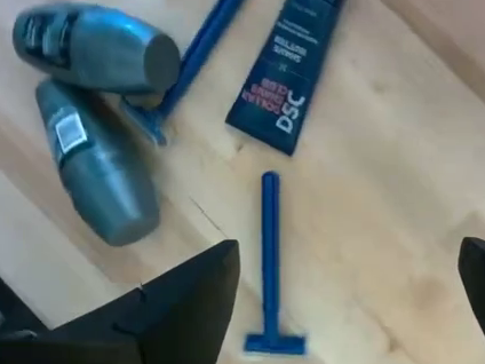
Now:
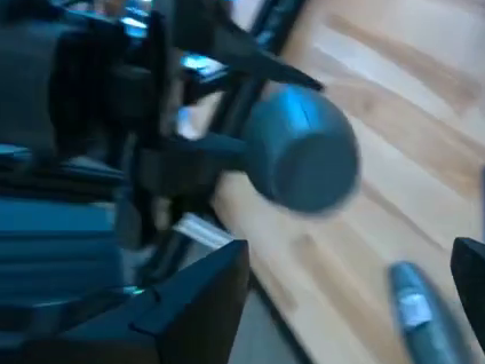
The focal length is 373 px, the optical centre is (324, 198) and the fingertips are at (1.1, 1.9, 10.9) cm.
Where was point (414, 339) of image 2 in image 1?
[67, 168]
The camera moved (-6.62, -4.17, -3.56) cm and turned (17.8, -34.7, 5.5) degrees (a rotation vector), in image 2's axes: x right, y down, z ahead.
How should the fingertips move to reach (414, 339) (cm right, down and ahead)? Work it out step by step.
Same point in image 1: (67, 168)
Lens distortion: small
With the camera's turn undone = (67, 168) rotated by (-17.8, 34.7, -5.5) degrees = (327, 295)
Disparity in x = 327 - 414 = -87 px
Pixels from centre = 327 - 324 = 3 px
Depth = (focal length · move right - pixels from centre · move ahead) / disparity = (373 · (-6.62) - 3 · (-3.56)) / (-87) = (-2469.26 - (-10.68)) / (-87) = -2458.58 / (-87) = 28.3 cm
Right of the camera = (x - centre x) · depth / focal length = (414 - 324) · 28.3 / 373 = 6.8 cm
Down from the camera = (y - centre y) · depth / focal length = (339 - 198) · 28.3 / 373 = 10.7 cm
Offset = (right, down, depth) - fingertips = (6.8, 10.7, 28.3) - (1.1, 1.9, 10.9) = (5.7, 8.8, 17.4) cm
Between the fingers? no
